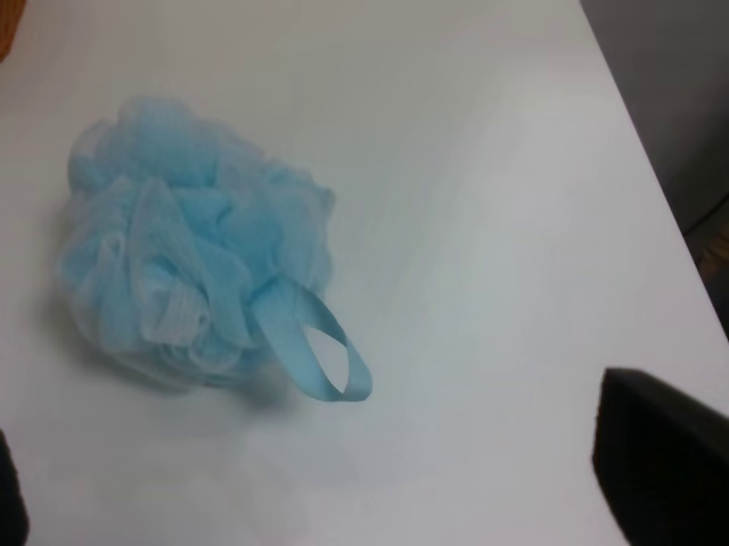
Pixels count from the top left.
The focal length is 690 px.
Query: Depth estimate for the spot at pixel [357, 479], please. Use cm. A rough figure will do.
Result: It's about 27 cm away.
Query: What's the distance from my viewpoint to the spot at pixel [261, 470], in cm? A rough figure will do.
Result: Around 26 cm.
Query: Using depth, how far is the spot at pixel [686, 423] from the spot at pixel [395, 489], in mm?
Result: Around 186 mm, point to point.
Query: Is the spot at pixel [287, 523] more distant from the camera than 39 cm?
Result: No.
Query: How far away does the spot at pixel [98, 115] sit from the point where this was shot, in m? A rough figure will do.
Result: Somewhere near 0.34 m.
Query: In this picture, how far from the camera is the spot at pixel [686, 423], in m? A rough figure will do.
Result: It's roughly 0.09 m from the lens.
